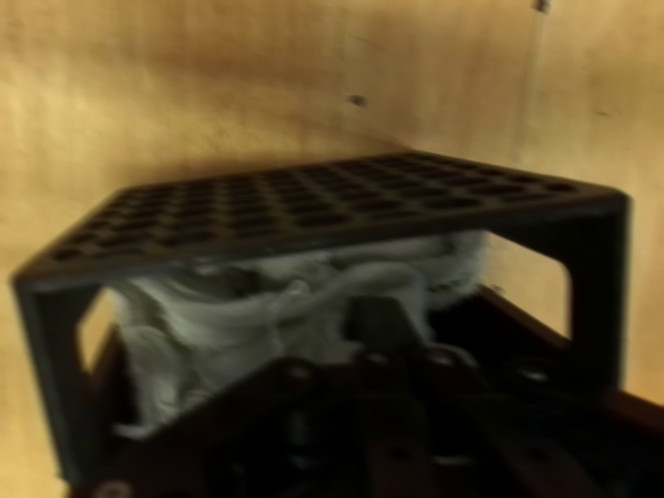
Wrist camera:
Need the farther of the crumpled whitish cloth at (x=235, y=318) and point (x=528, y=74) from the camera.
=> point (x=528, y=74)
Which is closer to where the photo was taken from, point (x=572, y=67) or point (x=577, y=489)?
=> point (x=577, y=489)
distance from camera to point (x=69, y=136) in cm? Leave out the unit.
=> 23
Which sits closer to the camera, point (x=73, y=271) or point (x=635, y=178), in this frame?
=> point (x=73, y=271)
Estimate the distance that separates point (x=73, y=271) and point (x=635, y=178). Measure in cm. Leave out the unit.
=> 26
